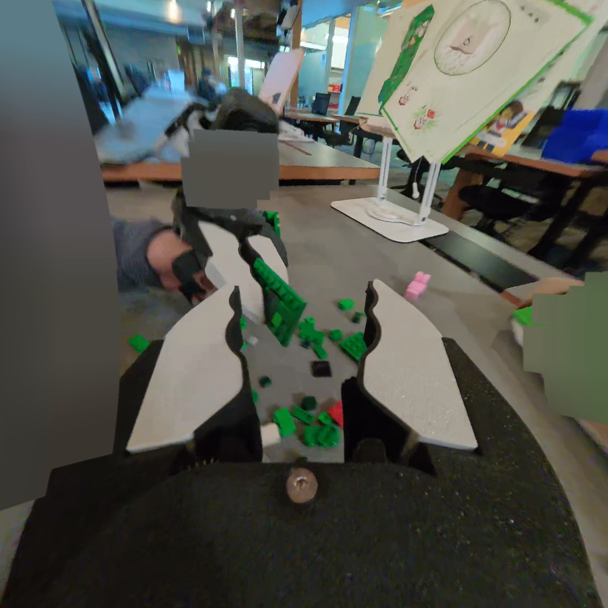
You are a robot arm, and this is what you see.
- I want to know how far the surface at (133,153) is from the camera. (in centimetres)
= 57.3
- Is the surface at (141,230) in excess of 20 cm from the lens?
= yep
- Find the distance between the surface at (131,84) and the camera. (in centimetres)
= 366.6
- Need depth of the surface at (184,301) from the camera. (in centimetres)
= 30.0
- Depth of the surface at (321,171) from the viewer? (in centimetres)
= 71.4
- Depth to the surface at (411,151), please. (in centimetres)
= 38.9
